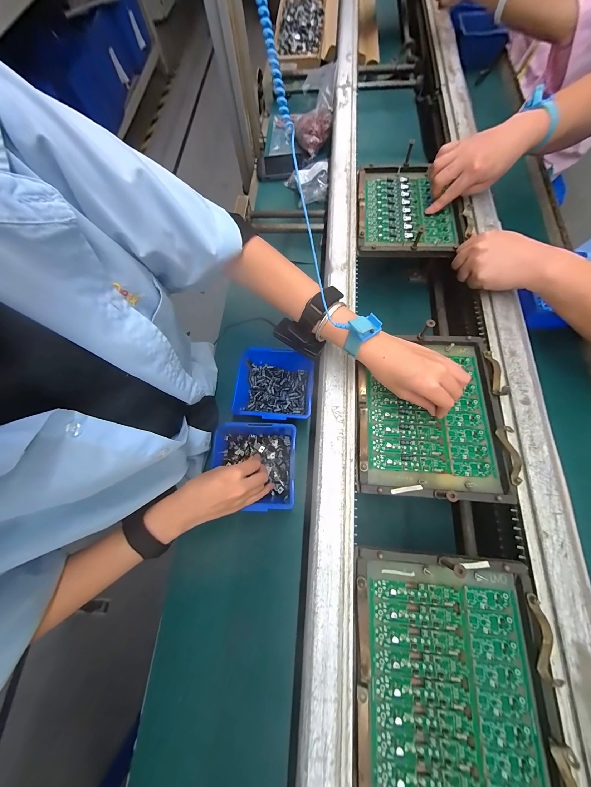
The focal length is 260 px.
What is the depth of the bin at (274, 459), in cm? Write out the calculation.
Edges: (252, 422), (252, 512)
True span ~ 13.8 cm
Span in the image = 512 - 422 = 90 px
Depth = focal length * true span / span in the image = 260 * 13.8 / 90 = 39.9 cm
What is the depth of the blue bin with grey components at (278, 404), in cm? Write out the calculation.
Edges: (235, 383), (313, 383)
True span ~ 13.3 cm
Span in the image = 313 - 235 = 78 px
Depth = focal length * true span / span in the image = 260 * 13.3 / 78 = 44.3 cm
